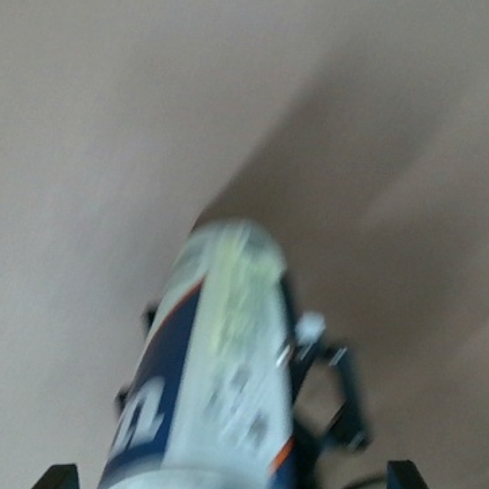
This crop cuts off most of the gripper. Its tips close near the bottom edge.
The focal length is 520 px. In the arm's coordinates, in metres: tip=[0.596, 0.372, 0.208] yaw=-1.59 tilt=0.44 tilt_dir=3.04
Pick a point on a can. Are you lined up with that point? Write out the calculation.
Can: pixel (240, 272)
Spot straight below the gripper: (260, 203)
Gap right in the image ≈ -0.008 m
Gap up in the image ≈ -0.007 m
Image right, in the arm's axes = (cos(yaw), sin(yaw)) = (cos(-1.59), sin(-1.59)) = (-0.019, -1.000)
Image up, in the arm's axes = (-sin(yaw), cos(yaw)) = (1.000, -0.019)
Move = gap right × image right + gap up × image up = -0.008 × (-0.019, -1.000) + (-0.007) × (1.000, -0.019) = (-0.007, 0.008) m
New position = tip + move = (0.596, 0.372) + (-0.007, 0.008) = (0.589, 0.380) m
Length of the move = √((-0.007)² + 0.008²) = 0.011 m
Lined up (within 0.02 m)? 0.011 < 0.02, so yes
